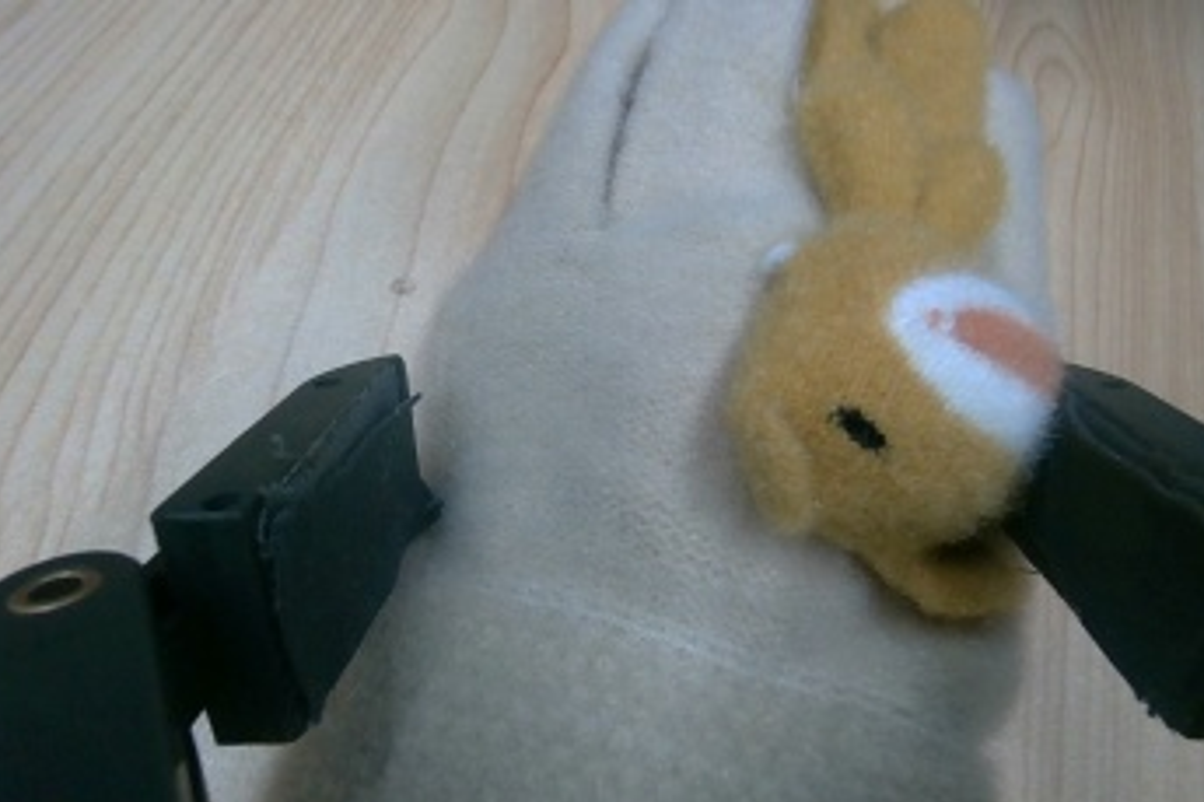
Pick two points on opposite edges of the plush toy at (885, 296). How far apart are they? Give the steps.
Physical size ≈ 2.7 cm
Opposite edges: (774, 277), (1032, 323)
Size in the image = √((1032 − 774)² + (323 − 277)²) = 262 px
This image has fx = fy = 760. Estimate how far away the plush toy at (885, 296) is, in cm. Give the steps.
Distance from the camera = focal length × physical size / size in the image = 760 × 2.7 / 262 = 7.8 cm
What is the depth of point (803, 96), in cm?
11.1
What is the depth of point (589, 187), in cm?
9.8
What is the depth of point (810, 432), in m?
0.079
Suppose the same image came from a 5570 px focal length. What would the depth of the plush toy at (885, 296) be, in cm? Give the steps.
Distance from the camera = focal length × physical size / size in the image = 5570 × 2.7 / 262 = 57.4 cm
